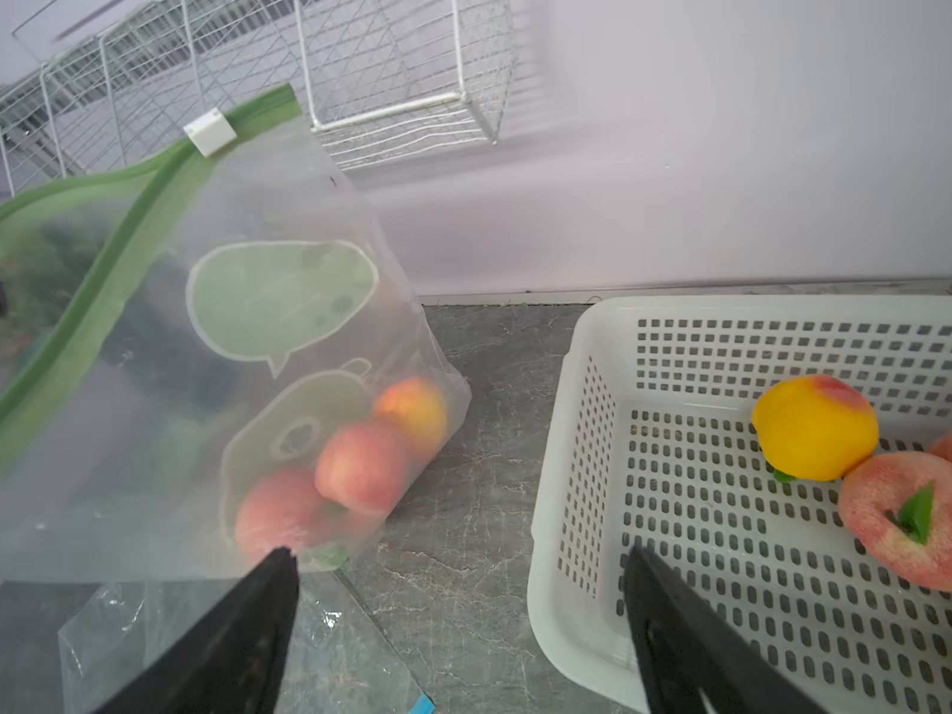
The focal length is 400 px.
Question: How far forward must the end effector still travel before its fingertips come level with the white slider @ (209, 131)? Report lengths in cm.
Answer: 10.0

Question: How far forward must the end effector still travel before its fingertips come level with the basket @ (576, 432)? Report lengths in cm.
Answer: 18.6

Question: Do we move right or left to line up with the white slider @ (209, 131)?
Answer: left

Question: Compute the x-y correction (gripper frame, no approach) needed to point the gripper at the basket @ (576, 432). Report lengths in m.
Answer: 0.089 to the right, 0.104 down

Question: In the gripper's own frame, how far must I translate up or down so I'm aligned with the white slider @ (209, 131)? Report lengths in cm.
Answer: 8.9 up

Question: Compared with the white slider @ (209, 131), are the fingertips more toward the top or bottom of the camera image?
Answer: bottom

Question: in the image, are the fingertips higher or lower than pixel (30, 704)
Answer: higher

